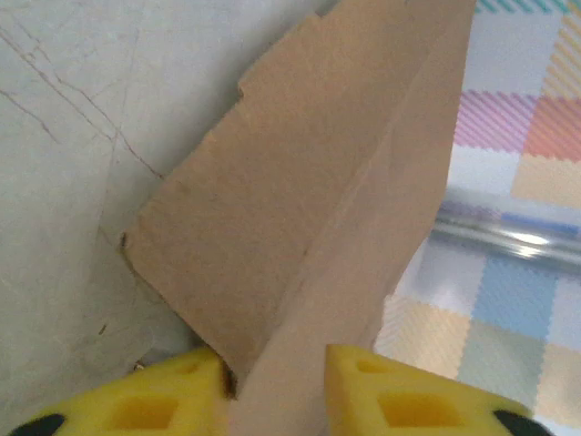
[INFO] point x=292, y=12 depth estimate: 12 cm
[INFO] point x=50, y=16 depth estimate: 6 cm
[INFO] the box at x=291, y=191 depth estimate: 10 cm
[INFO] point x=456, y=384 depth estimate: 7 cm
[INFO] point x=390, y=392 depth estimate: 7 cm
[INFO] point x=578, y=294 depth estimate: 57 cm
